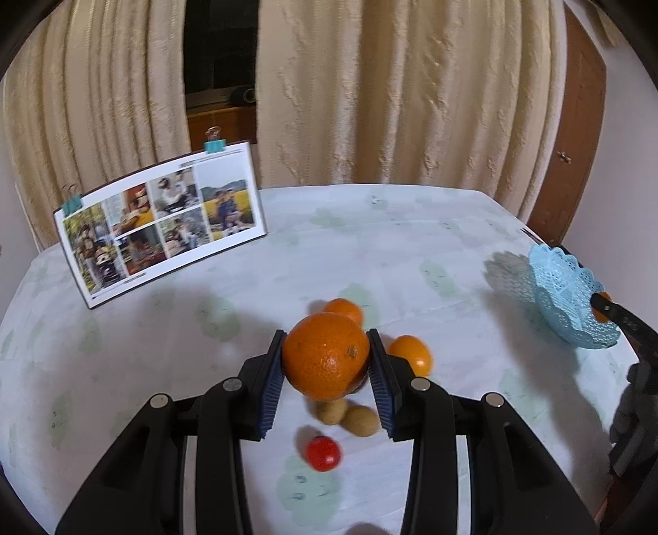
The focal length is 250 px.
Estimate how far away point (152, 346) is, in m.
0.21
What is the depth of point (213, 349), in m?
0.22
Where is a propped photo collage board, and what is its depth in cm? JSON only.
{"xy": [177, 212], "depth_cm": 27.9}
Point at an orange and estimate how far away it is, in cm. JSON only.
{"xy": [325, 352], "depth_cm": 9.1}
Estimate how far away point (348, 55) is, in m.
0.41
